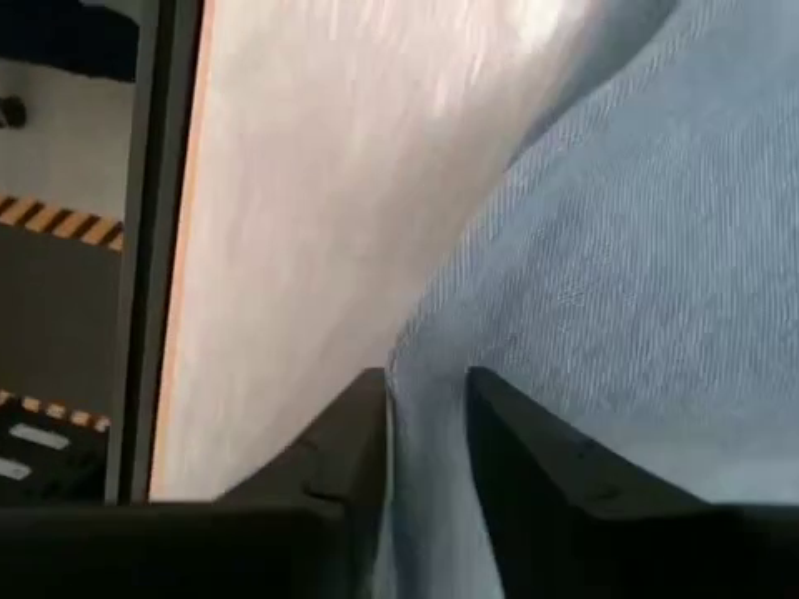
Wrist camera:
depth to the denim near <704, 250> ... 13 cm
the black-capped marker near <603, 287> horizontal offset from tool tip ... Not in the image
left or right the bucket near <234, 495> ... Not in frame
